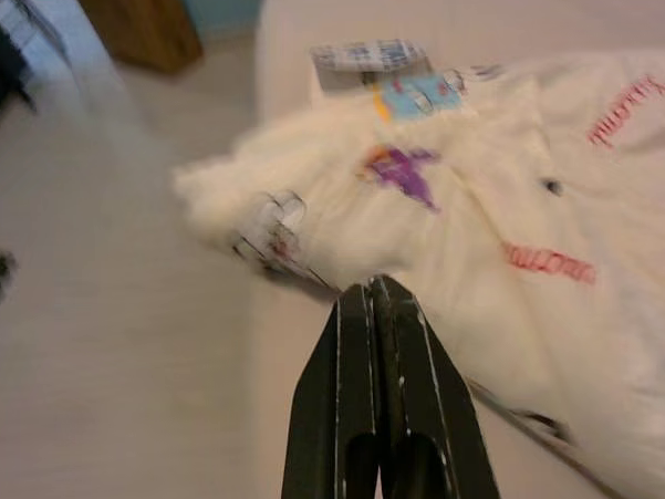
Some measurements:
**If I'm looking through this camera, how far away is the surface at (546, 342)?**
The depth is 0.380 m.

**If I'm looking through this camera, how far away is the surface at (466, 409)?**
The depth is 0.071 m.

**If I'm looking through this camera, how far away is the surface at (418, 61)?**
The depth is 0.713 m.

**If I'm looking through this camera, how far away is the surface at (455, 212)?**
The depth is 0.461 m.

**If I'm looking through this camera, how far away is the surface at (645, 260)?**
The depth is 0.456 m.

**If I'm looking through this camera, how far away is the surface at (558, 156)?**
The depth is 0.574 m.

